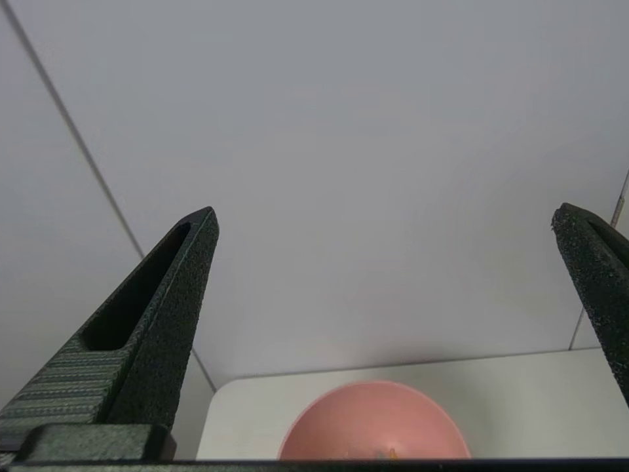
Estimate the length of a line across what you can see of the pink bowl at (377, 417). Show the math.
Real span ~ 12.8 cm
Edge pixels: (296, 420), (451, 419)
Apparent span = sqrt((451 - 296)**2 + (420 - 419)**2) = 155 px
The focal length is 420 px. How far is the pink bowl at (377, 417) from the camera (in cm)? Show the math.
Depth = focal length * real span / apparent span = 420 * 12.8 / 155 = 34.7 cm
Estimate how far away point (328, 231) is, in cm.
34.8
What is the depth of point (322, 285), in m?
0.387
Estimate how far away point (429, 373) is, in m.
0.461
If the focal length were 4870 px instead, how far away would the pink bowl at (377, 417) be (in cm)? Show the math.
Depth = focal length * real span / apparent span = 4870 * 12.8 / 155 = 402.2 cm
